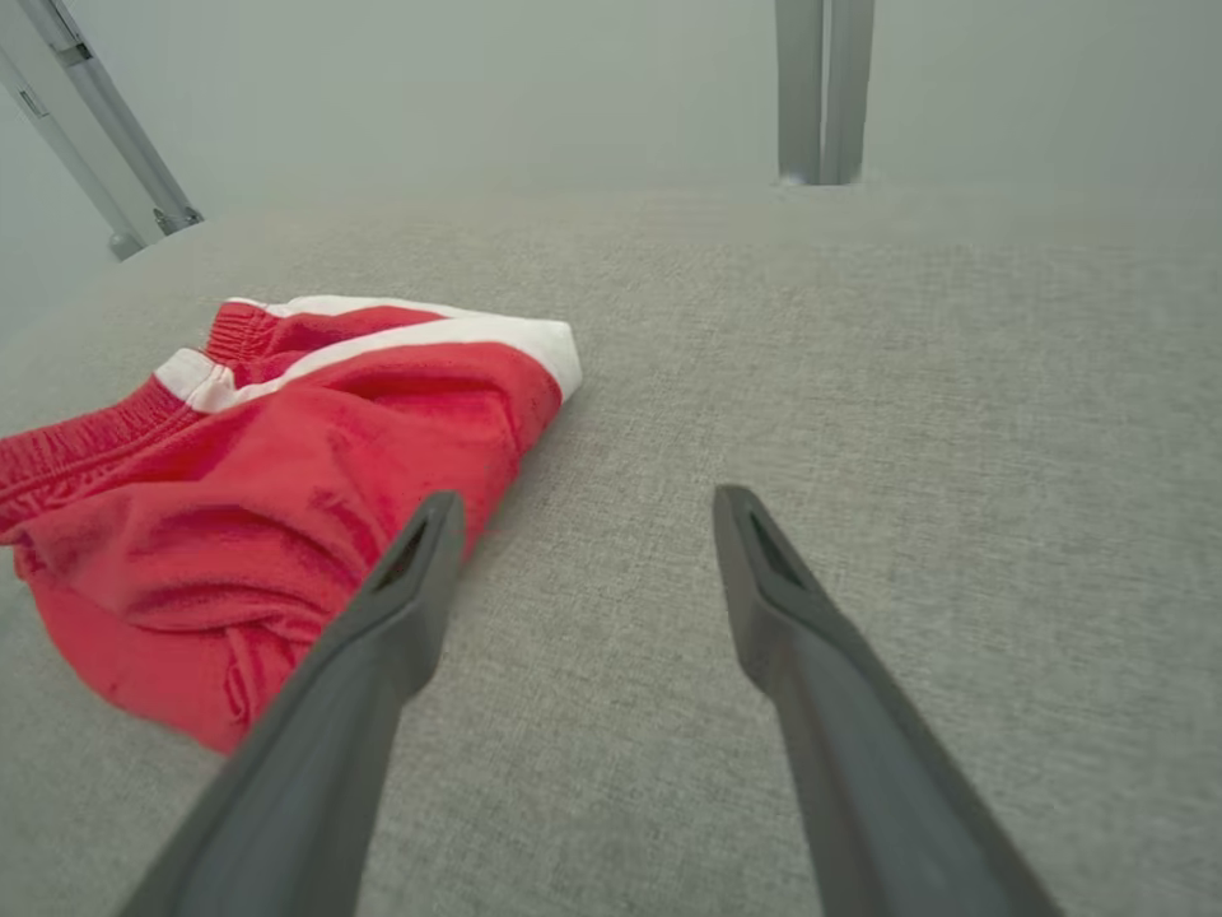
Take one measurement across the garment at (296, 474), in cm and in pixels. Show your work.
Physical span ~ 18.1 cm
Opposite edges: (50, 633), (537, 320)
Span in the image = sqrt((537 - 50)**2 + (633 - 320)**2) = 579 px
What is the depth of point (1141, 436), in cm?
16.7
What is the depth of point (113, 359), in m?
0.364
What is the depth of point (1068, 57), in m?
0.448
